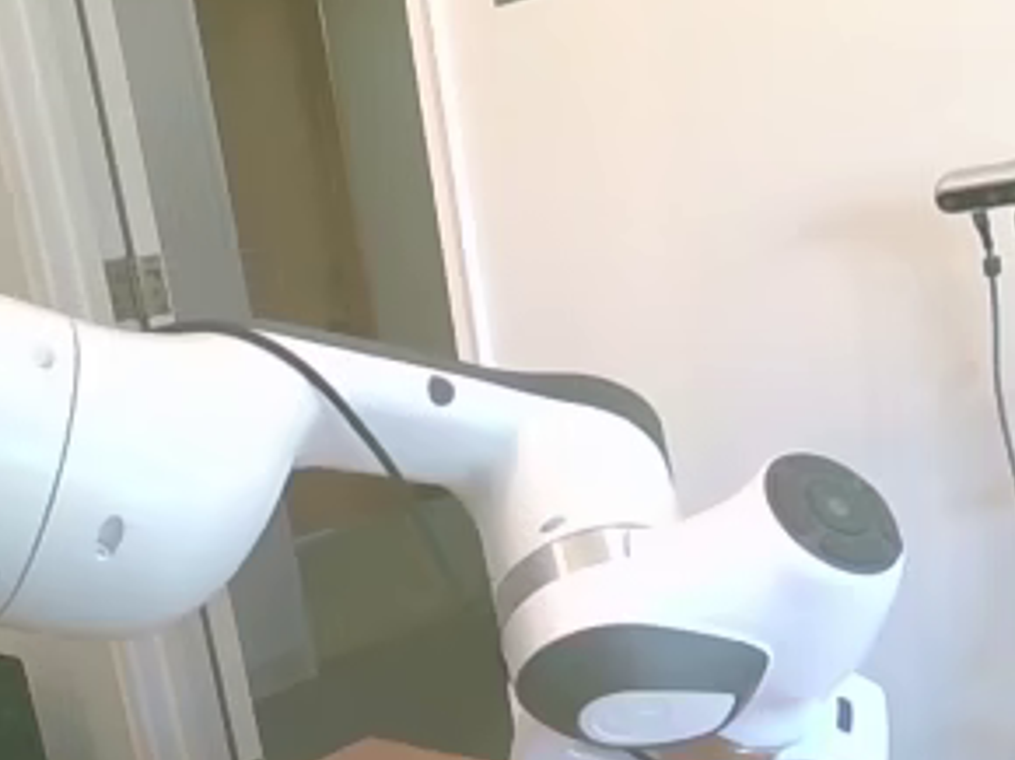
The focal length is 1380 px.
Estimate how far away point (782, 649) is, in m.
0.60
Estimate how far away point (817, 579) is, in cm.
57.2
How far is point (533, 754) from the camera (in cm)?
74.3
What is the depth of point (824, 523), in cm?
57.8
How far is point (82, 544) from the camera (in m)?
0.44
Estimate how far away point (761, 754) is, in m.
0.67
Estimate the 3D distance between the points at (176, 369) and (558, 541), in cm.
18.6
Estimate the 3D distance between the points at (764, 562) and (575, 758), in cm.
21.0
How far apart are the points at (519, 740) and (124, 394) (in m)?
0.35
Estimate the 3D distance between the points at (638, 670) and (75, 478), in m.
0.24
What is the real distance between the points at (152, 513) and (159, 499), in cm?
0.5
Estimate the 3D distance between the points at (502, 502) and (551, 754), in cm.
17.4
